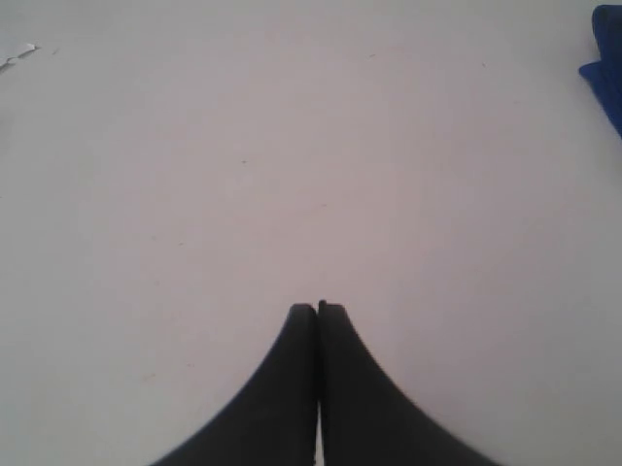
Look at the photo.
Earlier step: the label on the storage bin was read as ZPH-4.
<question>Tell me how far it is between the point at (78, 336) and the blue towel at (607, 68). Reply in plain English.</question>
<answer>The distance is about 37.9 cm.</answer>
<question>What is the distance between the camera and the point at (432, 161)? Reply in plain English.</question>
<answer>Looks like 31.3 cm.</answer>
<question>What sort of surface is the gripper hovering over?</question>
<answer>It is over a plain, pale surface with a few small marks on it.</answer>
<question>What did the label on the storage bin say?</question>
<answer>The storage bin's label said ZPH-4.</answer>
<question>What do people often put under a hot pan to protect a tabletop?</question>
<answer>A trivet</answer>
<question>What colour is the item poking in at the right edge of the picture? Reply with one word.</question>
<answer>Blue</answer>
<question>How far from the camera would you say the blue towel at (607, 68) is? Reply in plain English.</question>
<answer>Its depth is about 34.2 cm.</answer>
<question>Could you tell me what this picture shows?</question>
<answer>A dark, pointed gripper reaches in from the bottom over a mostly bare, pale surface, with part of something else visible at the upper right edge.</answer>
